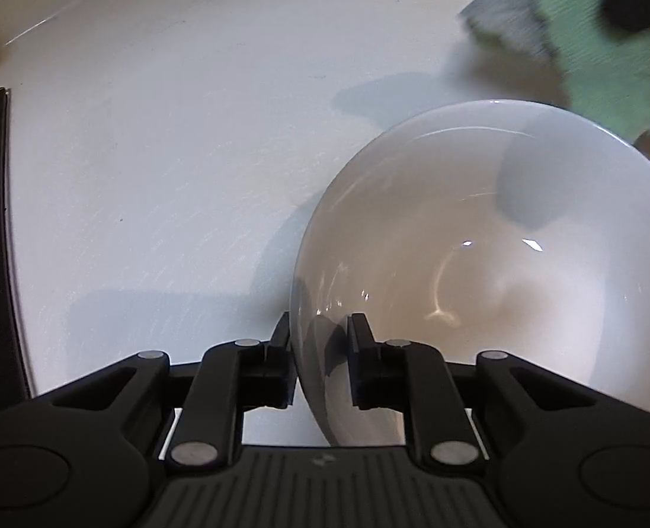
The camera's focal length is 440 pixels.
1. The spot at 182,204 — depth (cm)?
23.4
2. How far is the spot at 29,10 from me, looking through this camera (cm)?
31.4
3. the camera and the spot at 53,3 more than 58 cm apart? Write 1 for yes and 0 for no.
0
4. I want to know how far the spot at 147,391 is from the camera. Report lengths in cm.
8.3
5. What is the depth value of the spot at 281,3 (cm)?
30.0
